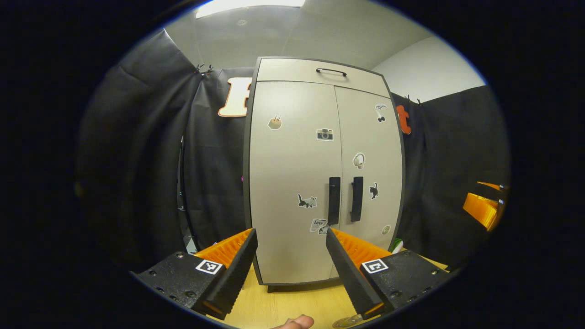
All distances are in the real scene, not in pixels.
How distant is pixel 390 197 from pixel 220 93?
979 mm

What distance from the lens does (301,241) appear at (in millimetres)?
350

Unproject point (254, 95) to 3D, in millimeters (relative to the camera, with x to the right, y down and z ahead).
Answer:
(-110, -240, 374)

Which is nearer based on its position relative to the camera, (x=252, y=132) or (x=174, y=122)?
(x=252, y=132)

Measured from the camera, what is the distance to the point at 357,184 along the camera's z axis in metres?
0.345

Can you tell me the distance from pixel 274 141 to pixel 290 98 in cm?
15.1

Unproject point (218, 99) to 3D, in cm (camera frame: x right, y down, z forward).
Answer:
(-41.9, -43.5, 67.6)

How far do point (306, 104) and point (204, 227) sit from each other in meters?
0.820

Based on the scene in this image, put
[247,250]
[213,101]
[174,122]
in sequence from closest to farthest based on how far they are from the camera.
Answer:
[247,250] → [174,122] → [213,101]

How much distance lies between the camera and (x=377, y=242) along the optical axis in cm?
36.3

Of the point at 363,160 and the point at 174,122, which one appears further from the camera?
the point at 174,122

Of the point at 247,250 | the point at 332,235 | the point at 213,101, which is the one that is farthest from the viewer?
the point at 213,101

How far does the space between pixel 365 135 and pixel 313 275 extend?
527 millimetres

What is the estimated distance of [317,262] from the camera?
350 mm

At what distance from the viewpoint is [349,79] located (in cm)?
39.5

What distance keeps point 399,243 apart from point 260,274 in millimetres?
643

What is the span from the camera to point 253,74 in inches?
15.00

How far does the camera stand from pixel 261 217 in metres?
0.348

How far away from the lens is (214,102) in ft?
2.219

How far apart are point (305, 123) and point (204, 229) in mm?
779

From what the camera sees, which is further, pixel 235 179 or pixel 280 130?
pixel 235 179

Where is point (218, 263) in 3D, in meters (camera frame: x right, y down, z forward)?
(-0.047, 0.071, 0.065)

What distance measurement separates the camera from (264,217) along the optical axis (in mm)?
348
